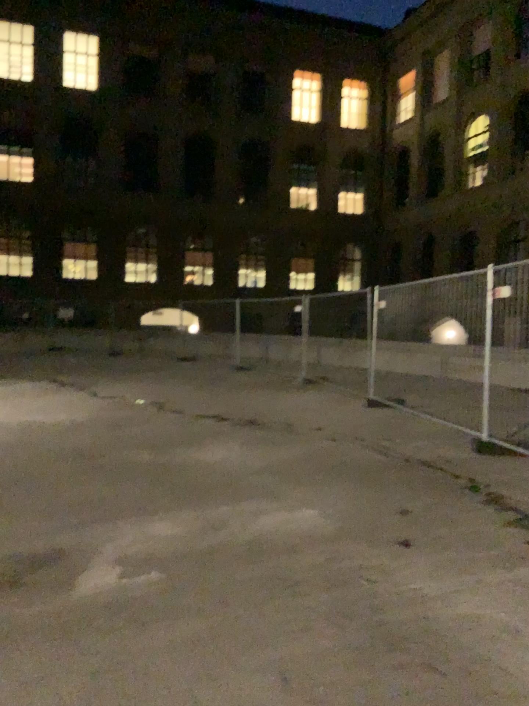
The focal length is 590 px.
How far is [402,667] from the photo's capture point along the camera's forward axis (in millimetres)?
2174

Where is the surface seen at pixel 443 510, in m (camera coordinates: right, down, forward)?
(1.26, 1.15, 4.13)

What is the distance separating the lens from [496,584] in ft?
9.60

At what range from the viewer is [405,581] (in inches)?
115

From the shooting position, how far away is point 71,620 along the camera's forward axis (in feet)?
8.23

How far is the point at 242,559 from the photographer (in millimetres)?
3178

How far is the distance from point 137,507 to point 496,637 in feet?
8.08

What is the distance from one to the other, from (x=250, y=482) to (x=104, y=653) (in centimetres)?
253

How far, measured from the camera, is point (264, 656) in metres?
2.24

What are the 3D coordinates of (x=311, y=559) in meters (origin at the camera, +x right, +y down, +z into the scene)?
(0.26, 1.16, 3.19)

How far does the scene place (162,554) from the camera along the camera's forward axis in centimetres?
325

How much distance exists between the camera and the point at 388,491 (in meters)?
4.57

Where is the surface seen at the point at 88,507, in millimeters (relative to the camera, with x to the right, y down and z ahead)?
(-1205, 1114, 4062)

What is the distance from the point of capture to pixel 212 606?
263 cm
